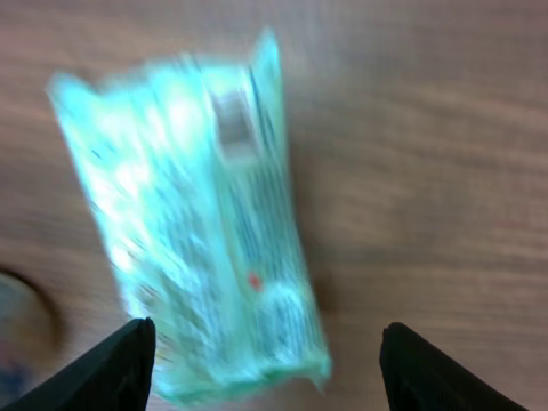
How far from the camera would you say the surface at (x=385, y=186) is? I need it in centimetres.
15.6 centimeters
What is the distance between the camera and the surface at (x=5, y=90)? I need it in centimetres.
14.3 centimeters
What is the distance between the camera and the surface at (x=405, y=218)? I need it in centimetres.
15.9 centimeters
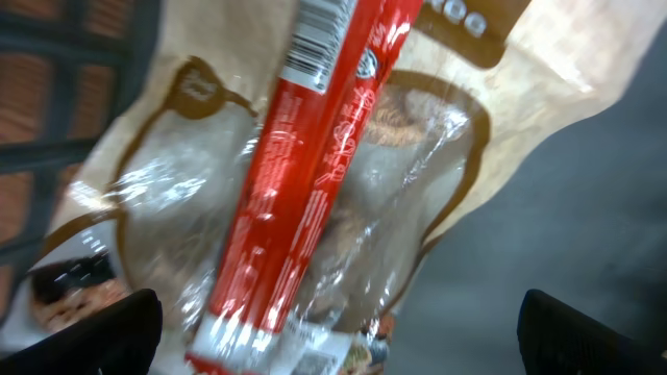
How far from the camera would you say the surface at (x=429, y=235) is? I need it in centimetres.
12.6 centimeters
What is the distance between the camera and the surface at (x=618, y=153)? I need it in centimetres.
12.3 centimeters
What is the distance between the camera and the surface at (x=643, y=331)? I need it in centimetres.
13.4 centimeters
